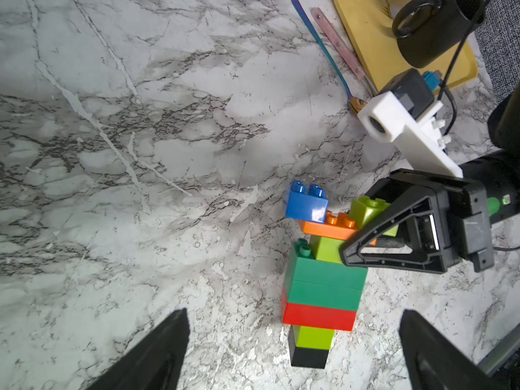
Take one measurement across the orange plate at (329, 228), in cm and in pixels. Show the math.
Physical span ≈ 2.0 cm
Edge pixels: (325, 236), (330, 211)
Apparent span = sqrt((330 - 325)^2 + (236 - 211)^2) = 25 px
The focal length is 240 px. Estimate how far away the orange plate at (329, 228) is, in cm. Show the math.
Distance from the camera = focal length * physical span / apparent span = 240 * 2.0 / 25 = 19.2 cm
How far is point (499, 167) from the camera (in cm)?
19.1
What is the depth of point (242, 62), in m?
0.28
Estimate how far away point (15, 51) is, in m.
0.20
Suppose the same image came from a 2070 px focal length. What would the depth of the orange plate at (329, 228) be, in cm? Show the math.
Distance from the camera = focal length * physical span / apparent span = 2070 * 2.0 / 25 = 165.6 cm
